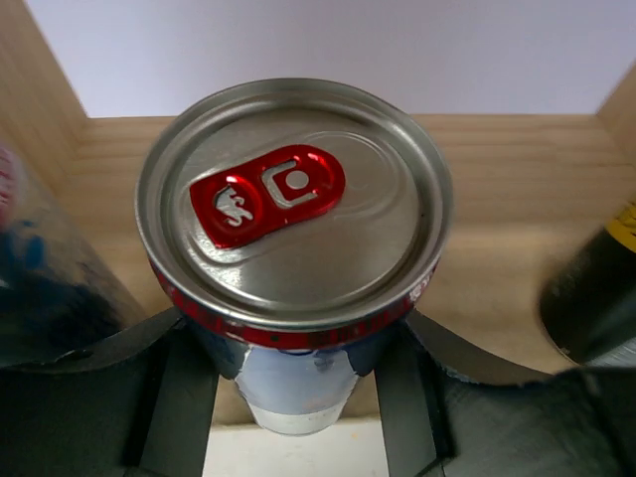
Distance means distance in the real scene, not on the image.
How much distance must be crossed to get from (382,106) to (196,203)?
5.0cm

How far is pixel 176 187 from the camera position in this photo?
0.266 feet

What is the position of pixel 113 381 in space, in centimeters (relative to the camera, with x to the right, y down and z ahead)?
(-3.3, 2.3, 6.4)

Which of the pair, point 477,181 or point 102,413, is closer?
point 102,413

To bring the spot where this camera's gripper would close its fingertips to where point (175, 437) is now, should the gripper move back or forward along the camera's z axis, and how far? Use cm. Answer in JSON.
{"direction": "back", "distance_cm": 5.8}

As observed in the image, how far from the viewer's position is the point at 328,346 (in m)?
0.07

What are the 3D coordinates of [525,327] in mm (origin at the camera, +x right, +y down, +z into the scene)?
(104, 43, 192)

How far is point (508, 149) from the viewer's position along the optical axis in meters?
0.26

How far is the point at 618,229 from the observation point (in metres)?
0.15

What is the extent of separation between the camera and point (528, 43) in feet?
0.82

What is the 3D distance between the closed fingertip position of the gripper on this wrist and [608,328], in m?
0.12

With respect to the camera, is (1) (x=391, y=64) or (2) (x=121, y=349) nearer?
(2) (x=121, y=349)

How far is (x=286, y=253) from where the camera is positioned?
0.07 meters

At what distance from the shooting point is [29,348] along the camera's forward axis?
9.4cm

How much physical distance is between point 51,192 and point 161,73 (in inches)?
3.97

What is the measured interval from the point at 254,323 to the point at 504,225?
0.20 metres

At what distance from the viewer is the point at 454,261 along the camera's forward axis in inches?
8.31

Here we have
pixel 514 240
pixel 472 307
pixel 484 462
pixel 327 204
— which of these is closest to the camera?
pixel 484 462

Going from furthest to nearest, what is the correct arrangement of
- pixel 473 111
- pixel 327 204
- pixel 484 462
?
pixel 473 111 → pixel 327 204 → pixel 484 462

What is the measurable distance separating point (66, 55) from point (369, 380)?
0.25 meters

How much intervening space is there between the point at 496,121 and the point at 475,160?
1.89 inches

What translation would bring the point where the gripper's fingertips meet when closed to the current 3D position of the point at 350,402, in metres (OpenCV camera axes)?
(0.021, 0.053, 0.021)

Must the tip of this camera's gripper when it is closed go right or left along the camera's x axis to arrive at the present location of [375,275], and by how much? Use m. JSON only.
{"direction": "right", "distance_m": 0.017}

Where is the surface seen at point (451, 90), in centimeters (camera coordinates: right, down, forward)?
(9.5, -10.6, 27.2)

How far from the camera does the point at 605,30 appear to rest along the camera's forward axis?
245 mm

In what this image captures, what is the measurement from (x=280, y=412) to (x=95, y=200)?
17.5 centimetres

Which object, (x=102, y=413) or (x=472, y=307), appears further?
(x=472, y=307)
